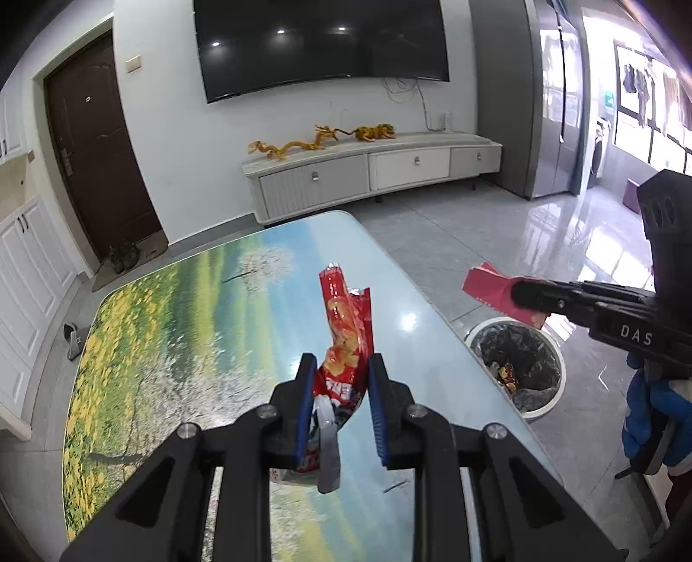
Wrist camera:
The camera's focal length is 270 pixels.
Compute the depth of pixel (281, 265) in camera coordinates.
A. 0.408 m B. 0.102 m C. 0.204 m
-> A. 0.408 m
Depth reading at the snack bag at (346, 329)?
A. 0.061 m B. 0.118 m
-> B. 0.118 m
How far do you reckon the snack bag at (346, 329) is from pixel (324, 207)?
A. 3.530 m B. 5.720 m C. 2.179 m D. 1.345 m
-> D. 1.345 m
What distance separates pixel (265, 150) from pixel (281, 265)?
A. 0.583 m B. 2.045 m C. 3.829 m D. 1.092 m
-> D. 1.092 m
I'm wondering how far pixel (477, 381) is from pixel (213, 84).
A. 2.810 m B. 1.527 m
-> B. 1.527 m
Distance of pixel (265, 150) from camera < 0.56 m?
A. Yes B. No
-> B. No
